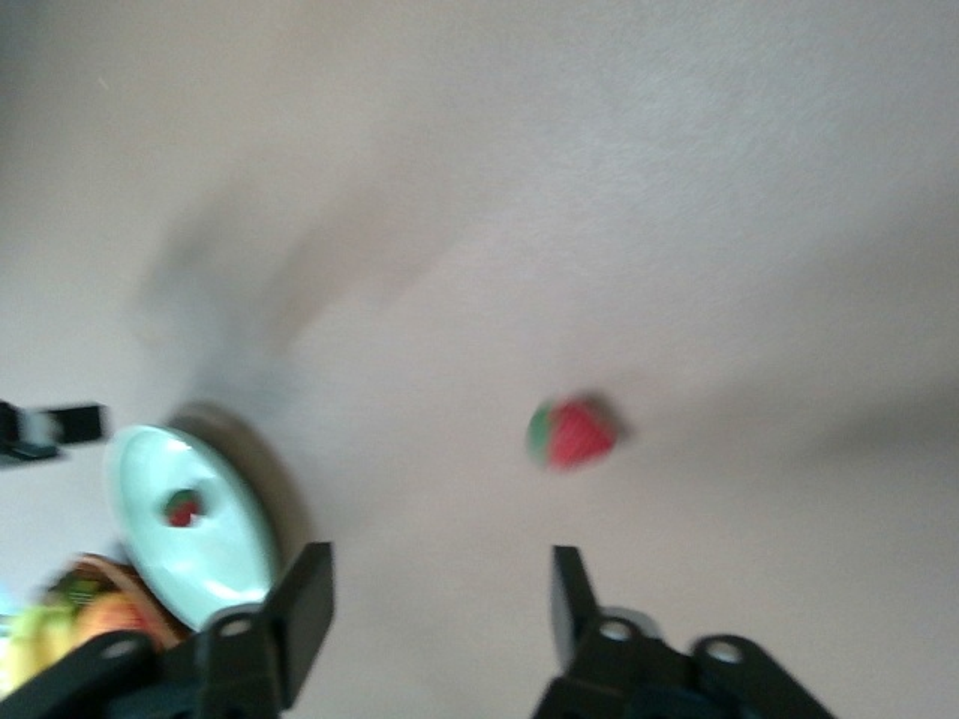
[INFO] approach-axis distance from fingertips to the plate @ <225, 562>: 13.1 inches.
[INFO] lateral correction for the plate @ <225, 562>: Left.
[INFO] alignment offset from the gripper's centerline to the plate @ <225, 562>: Left 8.5 inches and down 6.2 inches.
